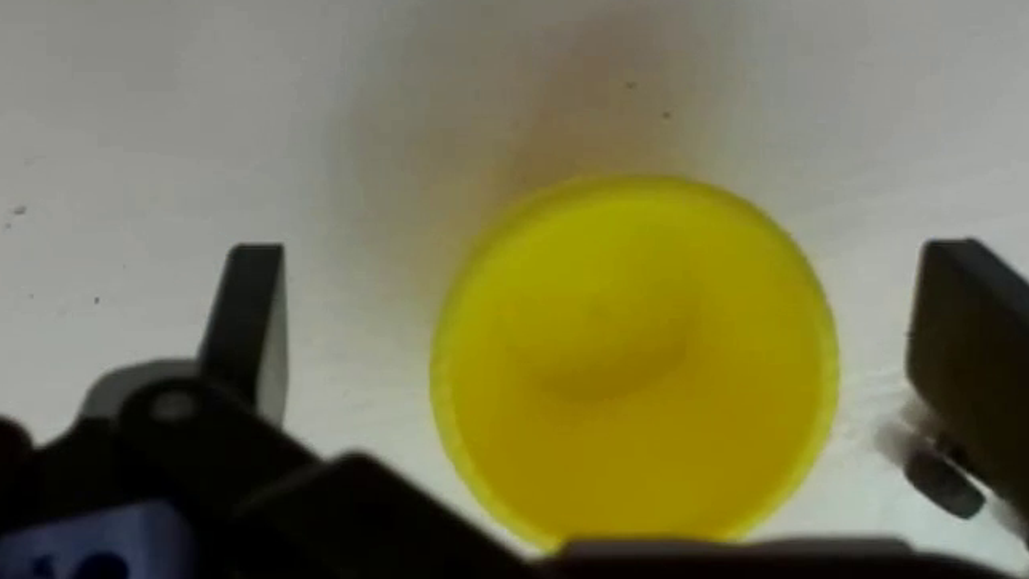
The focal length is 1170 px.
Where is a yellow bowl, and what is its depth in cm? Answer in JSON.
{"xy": [638, 354], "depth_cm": 19.5}
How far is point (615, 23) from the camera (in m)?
0.191
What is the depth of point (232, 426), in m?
0.112
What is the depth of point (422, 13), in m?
0.191
